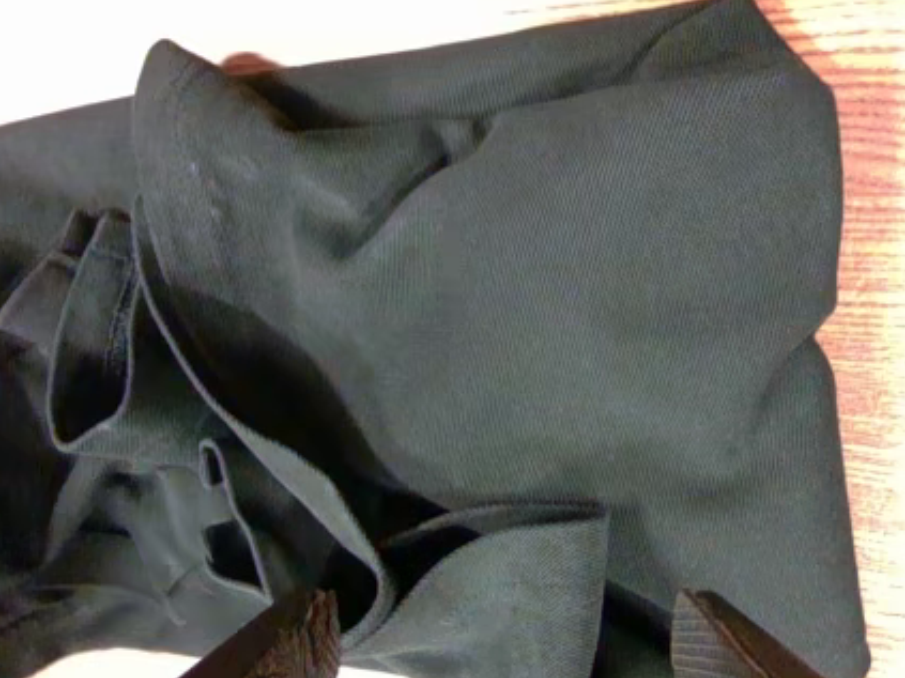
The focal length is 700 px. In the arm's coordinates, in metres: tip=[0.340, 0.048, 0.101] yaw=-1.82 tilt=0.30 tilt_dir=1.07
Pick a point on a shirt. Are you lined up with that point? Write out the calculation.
Shirt: pixel (533, 304)
Going straight down, the gripper lands at: (604, 395)
Error right in the picture ≈ -0.019 m
Error up in the picture ≈ 0.021 m
Picture right, in the arm's axes = (cos(yaw), sin(yaw)) = (cos(-1.82), sin(-1.82)) = (-0.247, -0.969)
Picture up, in the arm's axes = (-sin(yaw), cos(yaw)) = (0.969, -0.247)
Move = error right · picture right + error up · picture up = -0.019 · (-0.247, -0.969) + 0.021 · (0.969, -0.247) = (0.025, 0.013) m
New position = tip + move = (0.340, 0.048) + (0.025, 0.013) = (0.365, 0.061) m
Length of the move = √(0.025² + 0.013²) = 0.028 m
Lined up (within 0.02 m)? 0.028 ≥ 0.02, so no
